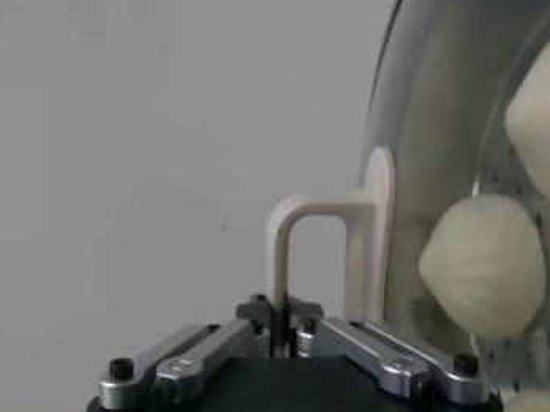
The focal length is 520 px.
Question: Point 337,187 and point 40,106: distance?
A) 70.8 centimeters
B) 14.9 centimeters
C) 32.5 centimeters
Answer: C)

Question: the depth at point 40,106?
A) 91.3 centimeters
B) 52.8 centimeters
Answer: B)

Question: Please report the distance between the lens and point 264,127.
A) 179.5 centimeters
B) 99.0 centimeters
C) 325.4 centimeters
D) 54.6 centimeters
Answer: D)

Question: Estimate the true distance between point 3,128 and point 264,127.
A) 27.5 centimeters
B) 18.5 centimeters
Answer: A)

